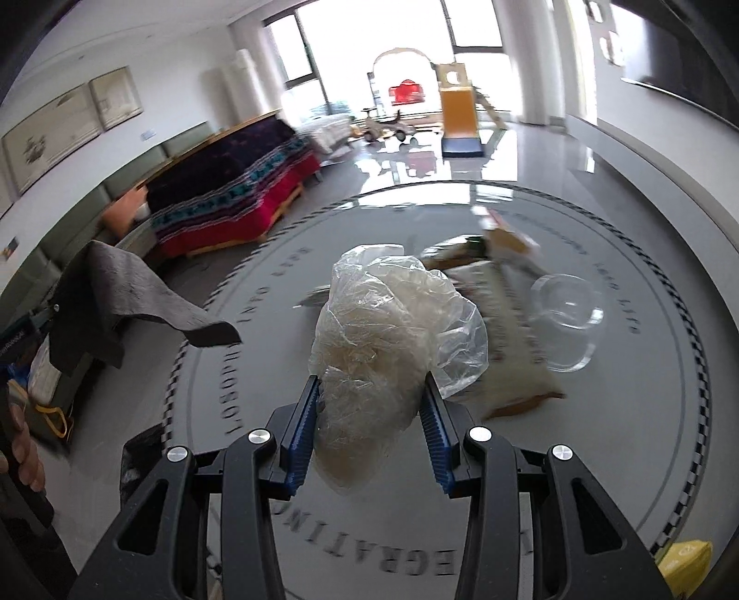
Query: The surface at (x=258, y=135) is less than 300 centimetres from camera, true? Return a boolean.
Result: true
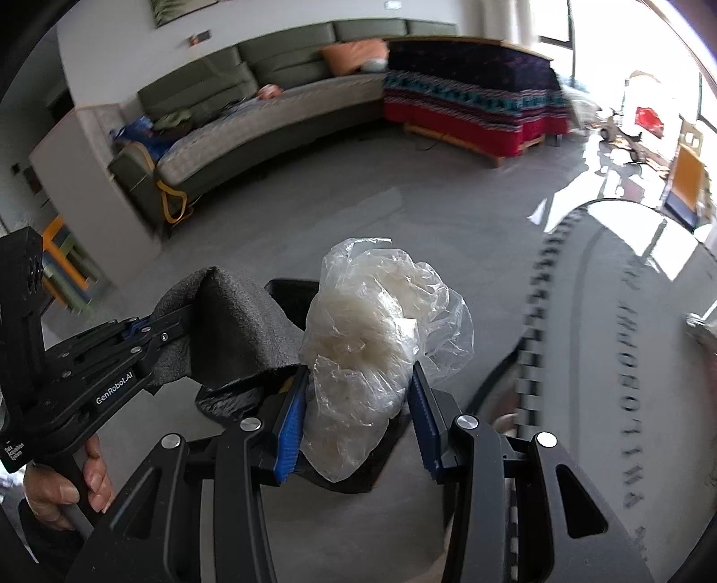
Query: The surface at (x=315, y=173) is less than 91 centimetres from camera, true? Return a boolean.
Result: false
